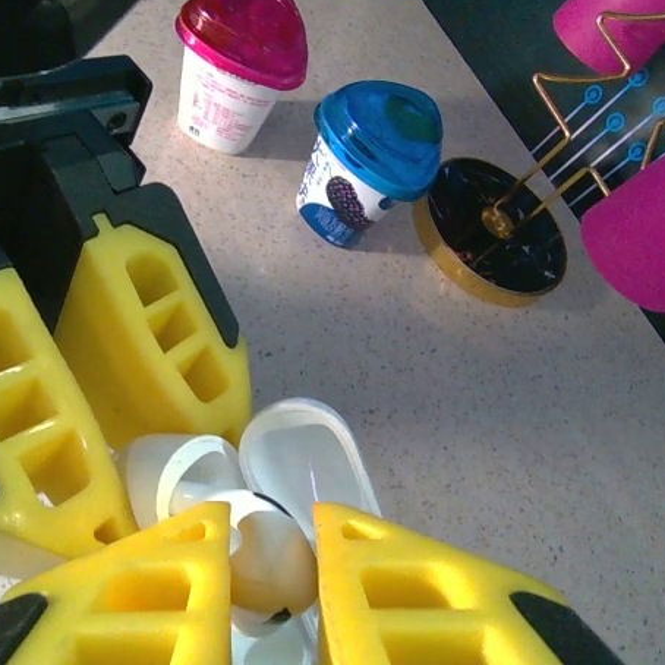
**If the blue-lidded cup seen at <369, 158> started tipping sideways toward the pink-lidded cup seen at <239, 65>, which side of the blue-lidded cup seen at <369, 158>, right or left as the camera sees it, would need a brace?
(A) left
(B) right**
A

**If this photo were flipped left-to-right, would the blue-lidded cup seen at <369, 158> be to the left or right of the pink-lidded cup seen at <239, 65>?
(A) left
(B) right**
A

